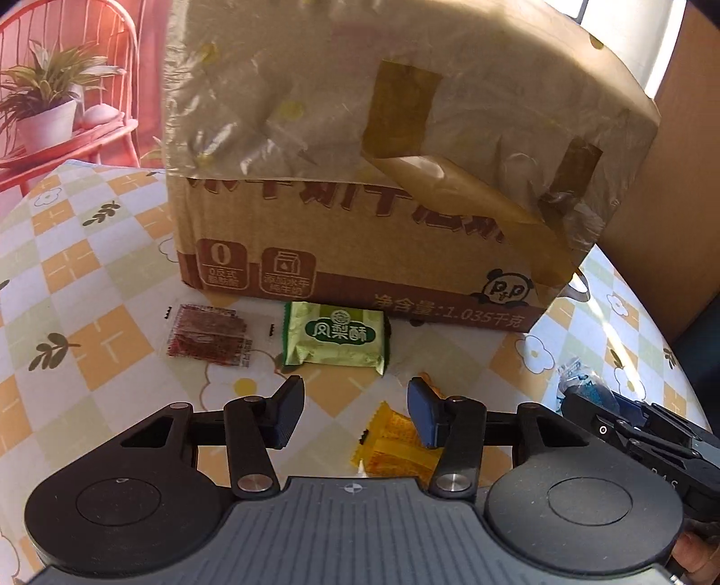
Physically, the green pastry pack is about 6.9 cm in length.
Between the cardboard box at pixel (416,159) and the green pastry pack at pixel (318,334), the distance is 12.5 cm.
The estimated width of the green pastry pack is 4.1 cm.
